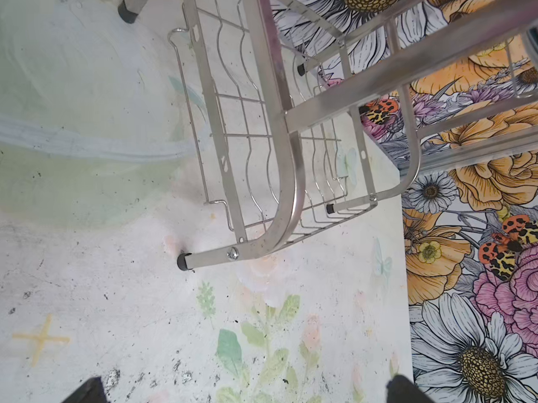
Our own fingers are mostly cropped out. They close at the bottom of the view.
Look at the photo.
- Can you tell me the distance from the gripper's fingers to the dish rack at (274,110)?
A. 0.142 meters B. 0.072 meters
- A
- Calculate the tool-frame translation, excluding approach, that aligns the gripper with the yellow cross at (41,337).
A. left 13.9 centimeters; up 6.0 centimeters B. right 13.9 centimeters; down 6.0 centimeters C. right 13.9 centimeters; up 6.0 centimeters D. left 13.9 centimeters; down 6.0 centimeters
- D
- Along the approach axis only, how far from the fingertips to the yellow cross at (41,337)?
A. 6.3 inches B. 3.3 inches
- B
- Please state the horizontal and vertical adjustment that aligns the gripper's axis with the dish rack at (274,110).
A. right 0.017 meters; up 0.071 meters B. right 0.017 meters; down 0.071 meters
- A
